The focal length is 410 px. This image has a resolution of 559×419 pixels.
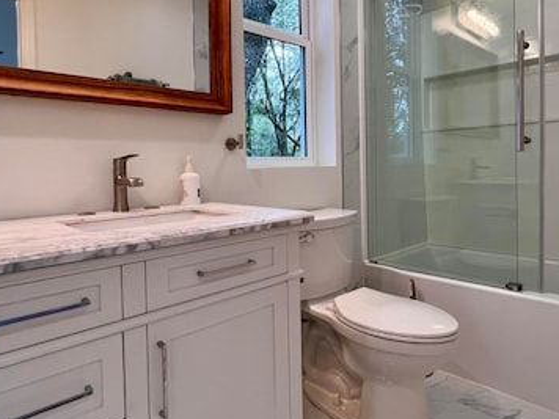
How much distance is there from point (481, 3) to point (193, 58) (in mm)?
1575

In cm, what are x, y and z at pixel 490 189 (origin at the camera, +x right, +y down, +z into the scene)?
(109, -11, 209)

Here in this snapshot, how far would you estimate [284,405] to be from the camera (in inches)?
46.0

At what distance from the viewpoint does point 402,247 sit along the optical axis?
2323 mm

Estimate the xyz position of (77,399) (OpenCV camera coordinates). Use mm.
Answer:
(-361, 335, 771)

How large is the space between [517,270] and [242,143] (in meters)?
1.35

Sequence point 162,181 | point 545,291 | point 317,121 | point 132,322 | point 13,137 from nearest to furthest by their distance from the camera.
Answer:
point 132,322
point 13,137
point 162,181
point 545,291
point 317,121

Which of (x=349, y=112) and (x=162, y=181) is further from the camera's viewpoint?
(x=349, y=112)

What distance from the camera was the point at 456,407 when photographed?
172cm

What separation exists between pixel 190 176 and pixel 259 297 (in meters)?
0.54

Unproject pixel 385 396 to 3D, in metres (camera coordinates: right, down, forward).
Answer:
(0.38, 0.66, 1.54)

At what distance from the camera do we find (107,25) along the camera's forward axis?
1.25 metres

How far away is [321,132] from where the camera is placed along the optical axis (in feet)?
6.93

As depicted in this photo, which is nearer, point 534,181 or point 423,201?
point 534,181

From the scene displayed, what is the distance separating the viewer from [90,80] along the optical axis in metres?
1.21

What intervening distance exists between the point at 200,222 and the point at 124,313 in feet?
0.99

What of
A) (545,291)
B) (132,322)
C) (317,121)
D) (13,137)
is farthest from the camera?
(317,121)

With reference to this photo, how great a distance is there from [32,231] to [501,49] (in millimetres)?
2175

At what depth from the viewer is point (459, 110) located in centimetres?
230

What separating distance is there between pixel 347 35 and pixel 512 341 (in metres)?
1.62

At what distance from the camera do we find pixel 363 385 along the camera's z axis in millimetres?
1619

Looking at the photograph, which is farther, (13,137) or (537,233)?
(537,233)

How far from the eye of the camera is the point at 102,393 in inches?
31.7
